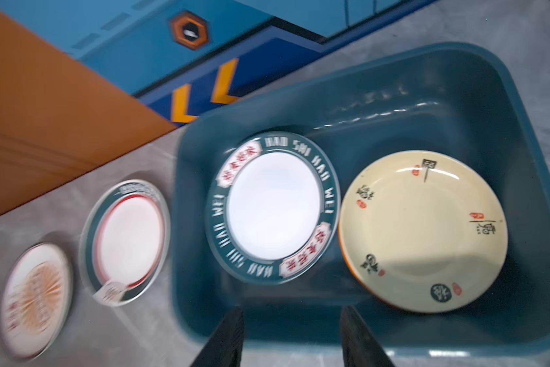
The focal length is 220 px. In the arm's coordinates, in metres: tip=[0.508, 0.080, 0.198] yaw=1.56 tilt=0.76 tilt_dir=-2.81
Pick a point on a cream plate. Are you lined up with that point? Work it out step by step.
Cream plate: at (423, 231)
Going straight down, the gripper lands at: (336, 272)
Offset right in the picture ~ 0.095 m
Offset up in the picture ~ 0.041 m
Picture right, in the arm's axes = (cos(yaw), sin(yaw)) = (cos(1.56), sin(1.56)) = (0.011, 1.000)
Picture up, in the arm's axes = (-sin(yaw), cos(yaw)) = (-1.000, 0.011)
Move = offset right * picture right + offset up * picture up = 0.095 * (0.011, 1.000) + 0.041 * (-1.000, 0.011) = (-0.040, 0.095) m
New position = tip + move = (0.508, 0.080) + (-0.040, 0.095) = (0.468, 0.175) m
Length of the move = sqrt((-0.040)**2 + 0.095**2) = 0.103 m
Lined up (within 0.02 m)? 0.103 >= 0.02, so no
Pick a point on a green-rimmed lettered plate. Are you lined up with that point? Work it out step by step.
Green-rimmed lettered plate: at (273, 208)
Going straight down, the gripper lands at: (336, 272)
Offset right in the picture ~ -0.077 m
Offset up in the picture ~ 0.075 m
Picture right, in the arm's axes = (cos(yaw), sin(yaw)) = (cos(1.56), sin(1.56)) = (0.011, 1.000)
Picture up, in the arm's axes = (-sin(yaw), cos(yaw)) = (-1.000, 0.011)
Move = offset right * picture right + offset up * picture up = -0.077 * (0.011, 1.000) + 0.075 * (-1.000, 0.011) = (-0.076, -0.076) m
New position = tip + move = (0.508, 0.080) + (-0.076, -0.076) = (0.432, 0.004) m
Length of the move = sqrt((-0.076)**2 + (-0.076)**2) = 0.107 m
Lined up (within 0.02 m)? 0.107 >= 0.02, so no
